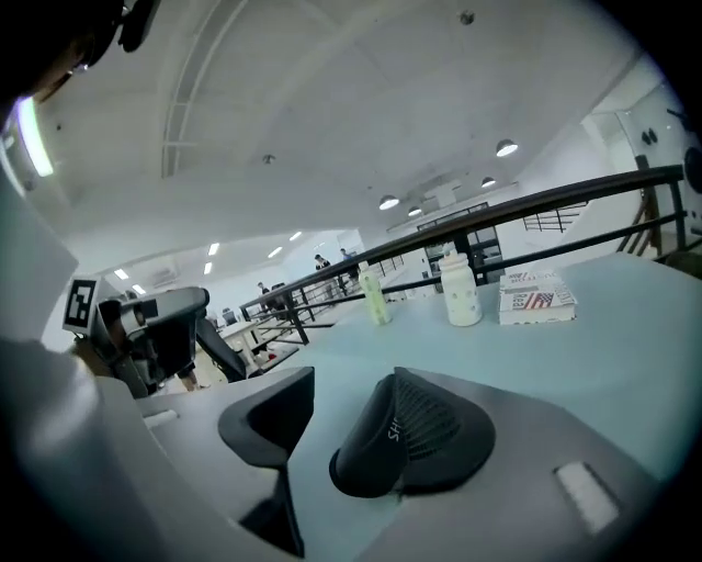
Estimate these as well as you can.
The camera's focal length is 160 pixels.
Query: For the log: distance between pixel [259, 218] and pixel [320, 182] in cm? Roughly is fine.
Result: 208
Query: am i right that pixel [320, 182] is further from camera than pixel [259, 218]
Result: yes
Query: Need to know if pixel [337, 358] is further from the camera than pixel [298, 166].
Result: no
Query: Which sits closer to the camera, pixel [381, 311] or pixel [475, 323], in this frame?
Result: pixel [475, 323]
